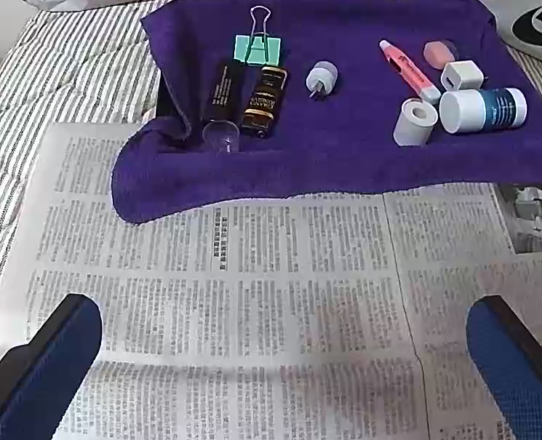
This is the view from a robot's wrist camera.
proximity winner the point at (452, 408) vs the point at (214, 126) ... the point at (452, 408)
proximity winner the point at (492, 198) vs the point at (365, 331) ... the point at (365, 331)
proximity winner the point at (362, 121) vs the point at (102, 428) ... the point at (102, 428)
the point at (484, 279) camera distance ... 29 centimetres
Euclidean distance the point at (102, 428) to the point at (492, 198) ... 32 centimetres
